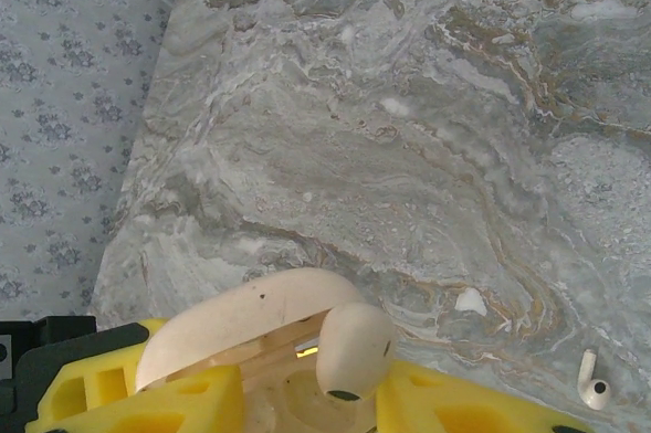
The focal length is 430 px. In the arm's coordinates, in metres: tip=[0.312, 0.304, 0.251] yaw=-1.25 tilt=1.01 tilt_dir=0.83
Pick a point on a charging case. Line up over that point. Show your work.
Charging case: pixel (249, 317)
Where the gripper would land: (309, 383)
Gap right in the image ≈ -0.003 m
Gap up in the image ≈ 0.013 m
Image right, in the arm's axes = (cos(yaw), sin(yaw)) = (cos(-1.25), sin(-1.25)) = (0.315, -0.949)
Image up, in the arm's axes = (-sin(yaw), cos(yaw)) = (0.949, 0.315)
Move = gap right × image right + gap up × image up = -0.003 × (0.315, -0.949) + 0.013 × (0.949, 0.315) = (0.011, 0.007) m
Goal = tip + move = (0.312, 0.304) + (0.011, 0.007) = (0.323, 0.311) m
Length of the move = √(0.011² + 0.007²) = 0.013 m
Lined up to begin with (within 0.02 m)? 0.013 < 0.02, so yes
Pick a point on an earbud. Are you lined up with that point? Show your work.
Earbud: pixel (353, 350)
Where the gripper would land: (309, 383)
Gap right in the image ≈ 0.018 m
Gap up in the image ≈ 0.004 m
Image right, in the arm's axes = (cos(yaw), sin(yaw)) = (cos(-1.25), sin(-1.25)) = (0.315, -0.949)
Image up, in the arm's axes = (-sin(yaw), cos(yaw)) = (0.949, 0.315)
Move = gap right × image right + gap up × image up = 0.018 × (0.315, -0.949) + 0.004 × (0.949, 0.315) = (0.009, -0.016) m
Goal = tip + move = (0.312, 0.304) + (0.009, -0.016) = (0.321, 0.288) m
Length of the move = √(0.009² + (-0.016)²) = 0.018 m
Lined up (within 0.02 m)? 0.018 < 0.02, so yes
